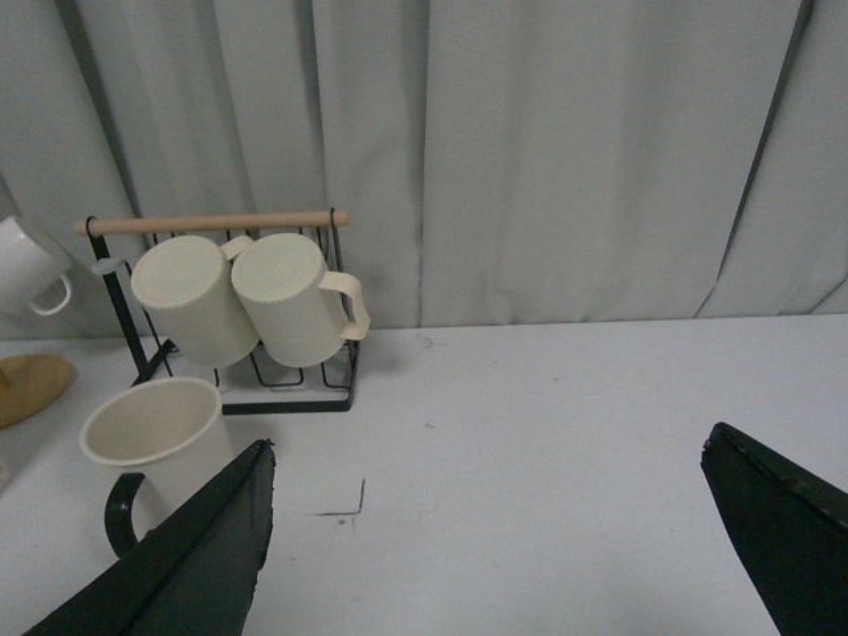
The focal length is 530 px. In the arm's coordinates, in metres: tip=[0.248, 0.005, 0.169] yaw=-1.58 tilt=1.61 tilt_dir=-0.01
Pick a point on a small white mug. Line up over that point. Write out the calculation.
Small white mug: at (180, 284)
Spot straight below the gripper: below the image
Gap right in the image ≈ -0.202 m
Gap up in the image ≈ 0.298 m
Image right, in the arm's axes = (cos(yaw), sin(yaw)) = (cos(-1.58), sin(-1.58)) = (-0.009, -1.000)
Image up, in the arm's axes = (-sin(yaw), cos(yaw)) = (1.000, -0.009)
Move = gap right × image right + gap up × image up = -0.202 × (-0.009, -1.000) + 0.298 × (1.000, -0.009) = (0.300, 0.199) m
Target = tip + move = (0.248, 0.005) + (0.300, 0.199) = (0.548, 0.204) m
Distance to move = √(0.300² + 0.199²) = 0.360 m
Lined up before moving (within 0.02 m)? 0.360 ≥ 0.02, so no
